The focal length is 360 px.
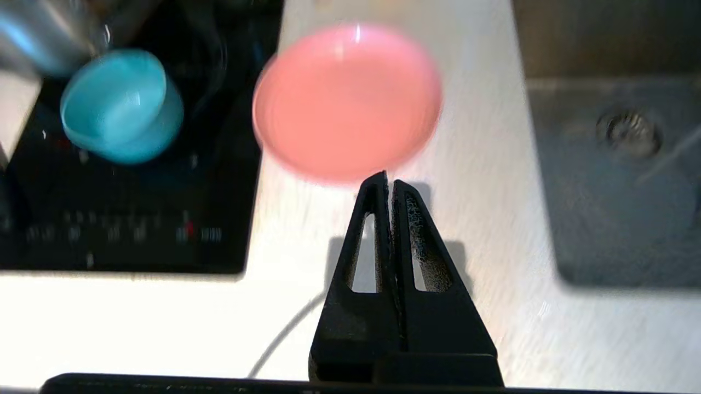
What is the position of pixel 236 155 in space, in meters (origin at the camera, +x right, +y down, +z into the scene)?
(-0.125, -0.050, 0.382)

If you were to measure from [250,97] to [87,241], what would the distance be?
23.0cm

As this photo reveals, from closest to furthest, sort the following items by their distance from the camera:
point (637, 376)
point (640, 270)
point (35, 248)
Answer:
1. point (637, 376)
2. point (35, 248)
3. point (640, 270)

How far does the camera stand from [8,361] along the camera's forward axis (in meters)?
0.335

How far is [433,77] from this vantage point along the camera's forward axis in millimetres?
394

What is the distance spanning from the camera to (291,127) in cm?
38.9

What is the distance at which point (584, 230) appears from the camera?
1.677 feet

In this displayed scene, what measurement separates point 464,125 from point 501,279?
16.4cm

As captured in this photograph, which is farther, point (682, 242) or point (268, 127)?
point (682, 242)

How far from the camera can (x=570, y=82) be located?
60.3 centimetres

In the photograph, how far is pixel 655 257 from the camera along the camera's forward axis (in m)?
0.490

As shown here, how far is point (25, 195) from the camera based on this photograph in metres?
0.387

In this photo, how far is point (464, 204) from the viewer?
0.341 meters

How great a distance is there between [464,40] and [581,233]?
32.3 centimetres

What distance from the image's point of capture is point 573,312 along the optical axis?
299mm

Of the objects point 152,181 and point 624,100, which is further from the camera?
point 624,100

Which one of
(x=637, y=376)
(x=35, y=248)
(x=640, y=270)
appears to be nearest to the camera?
(x=637, y=376)

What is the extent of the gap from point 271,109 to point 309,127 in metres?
0.051

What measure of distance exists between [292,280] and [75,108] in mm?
305

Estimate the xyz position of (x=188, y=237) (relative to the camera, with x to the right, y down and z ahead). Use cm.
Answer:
(-16.4, 3.6, 35.4)

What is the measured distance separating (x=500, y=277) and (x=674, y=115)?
1.623 ft

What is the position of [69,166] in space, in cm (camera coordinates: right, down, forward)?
(-32.0, -4.0, 39.5)

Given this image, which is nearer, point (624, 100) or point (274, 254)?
point (274, 254)
